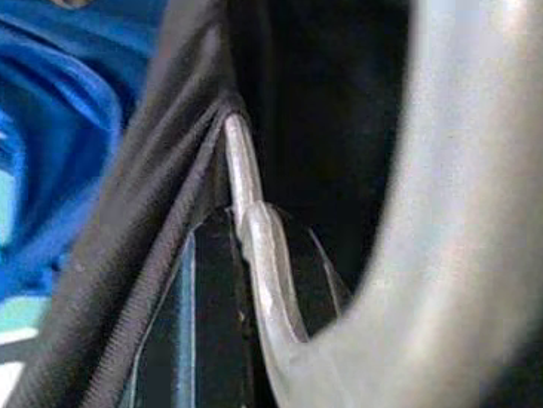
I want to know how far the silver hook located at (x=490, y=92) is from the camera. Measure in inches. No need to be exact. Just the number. 2
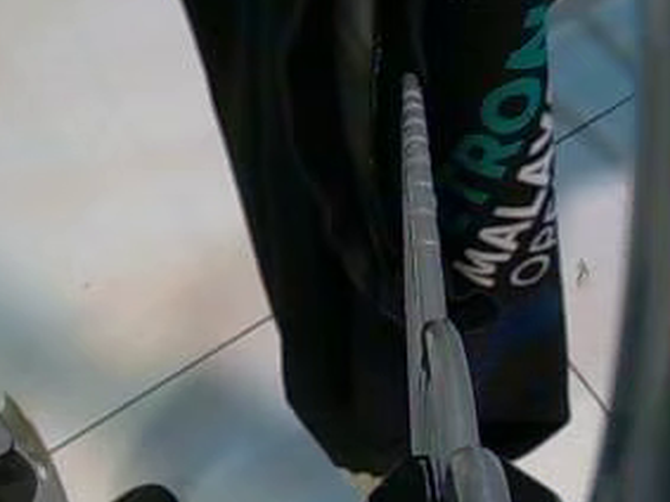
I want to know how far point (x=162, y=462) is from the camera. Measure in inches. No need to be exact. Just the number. 33
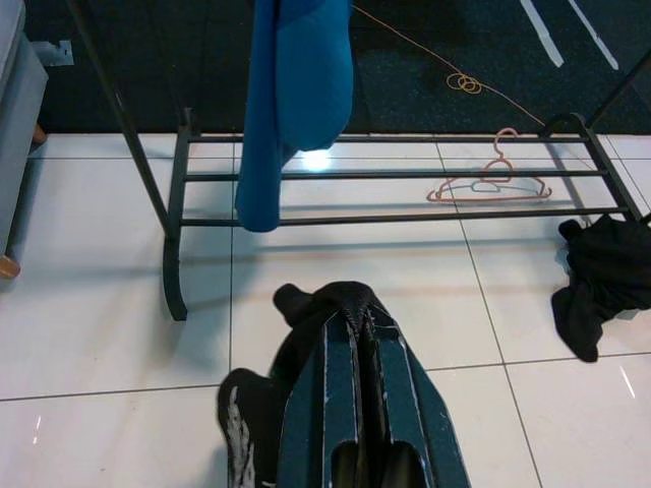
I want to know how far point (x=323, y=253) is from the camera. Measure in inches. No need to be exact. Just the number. 35
